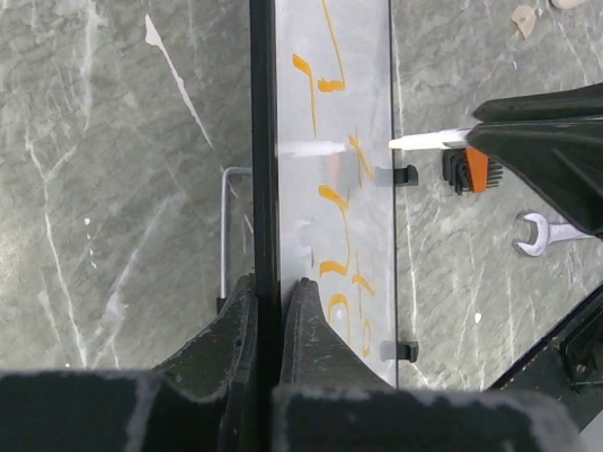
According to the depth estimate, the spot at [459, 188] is 46.7 cm from the camera.
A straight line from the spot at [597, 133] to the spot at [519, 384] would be 38.0 cm long.
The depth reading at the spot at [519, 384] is 50.9 cm.
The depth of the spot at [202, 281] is 35.6 cm.
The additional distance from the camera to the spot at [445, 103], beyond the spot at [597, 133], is 25.6 cm.
